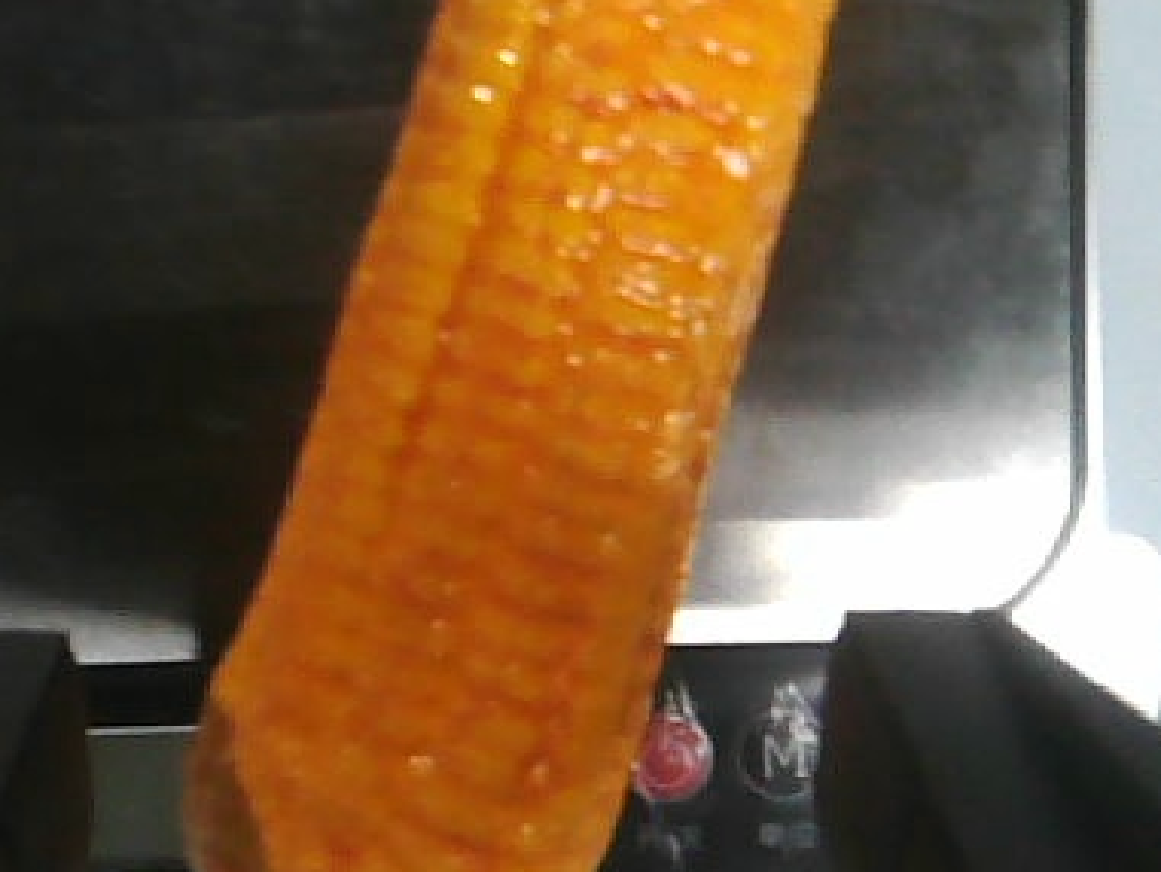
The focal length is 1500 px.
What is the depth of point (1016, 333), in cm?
16.4
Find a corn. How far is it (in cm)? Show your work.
Pixel: (431, 693)
Endpoints: (361, 256), (731, 379)
Span in the image = √((731 - 361)² + (379 - 256)²) = 390 px
Actual span ≈ 3.5 cm
Depth = focal length · actual span / span in the image = 1500 · 3.5 / 390 = 13.5 cm
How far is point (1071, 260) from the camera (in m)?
0.163
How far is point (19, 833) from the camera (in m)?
0.093
